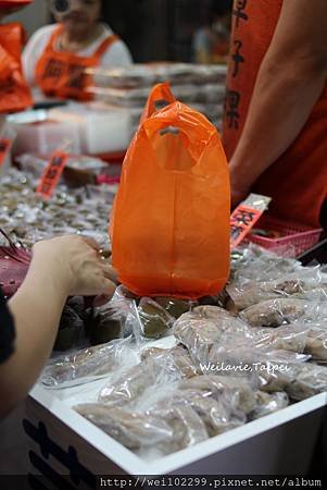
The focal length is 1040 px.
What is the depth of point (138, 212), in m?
1.732
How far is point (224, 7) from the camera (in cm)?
526.3
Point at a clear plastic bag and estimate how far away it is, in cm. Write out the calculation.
Position in the image: (259, 364)
Edge pixels: (209, 356), (300, 369)
Span in pixels = √((300 - 209)² + (369 - 356)²) = 92 px
Physical span ≈ 13.6 cm
Depth = focal length · physical span / span in pixels = 1040 · 13.6 / 92 = 153.7 cm
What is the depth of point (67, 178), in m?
2.610
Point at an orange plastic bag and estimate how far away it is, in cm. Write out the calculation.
Position in the image: (174, 208)
Edge pixels: (170, 295), (176, 101)
Span in pixels = √((176 - 170)² + (295 - 101)²) = 194 px
Physical span ≈ 32.1 cm
Depth = focal length · physical span / span in pixels = 1040 · 32.1 / 194 = 172.1 cm
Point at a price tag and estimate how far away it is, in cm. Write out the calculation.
Position in the image: (247, 217)
Edge pixels: (230, 247), (261, 196)
Span in pixels = √((261 - 230)² + (247 - 196)²) = 60 px
Physical span ≈ 11.2 cm
Depth = focal length · physical span / span in pixels = 1040 · 11.2 / 60 = 194.1 cm
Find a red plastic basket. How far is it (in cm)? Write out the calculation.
Position in the image: (288, 239)
Edge pixels: (249, 234), (318, 240)
Span in pixels = √((318 - 249)² + (240 - 234)²) = 69 px
Physical span ≈ 13.6 cm
Depth = focal length · physical span / span in pixels = 1040 · 13.6 / 69 = 205.0 cm
